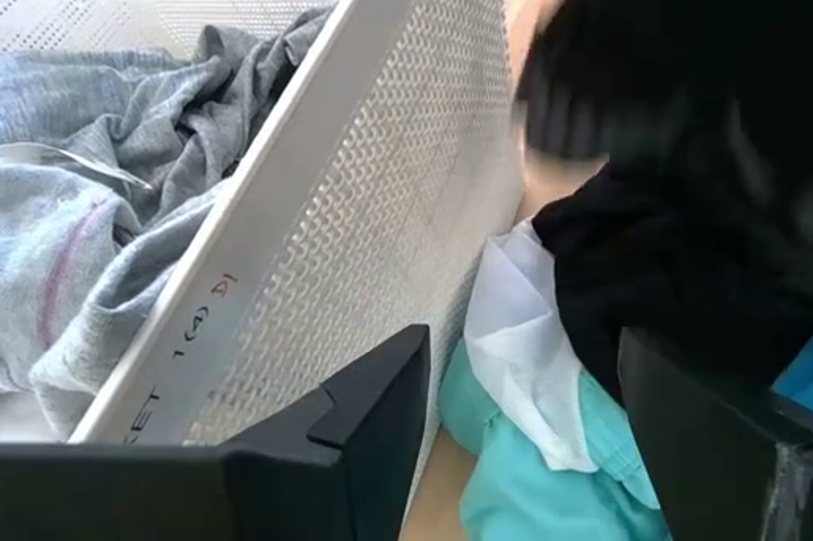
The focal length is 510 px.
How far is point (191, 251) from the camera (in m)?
0.101
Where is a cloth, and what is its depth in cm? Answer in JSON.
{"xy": [526, 365], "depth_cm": 19.9}
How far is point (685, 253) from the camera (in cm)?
21.6
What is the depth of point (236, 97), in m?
0.280
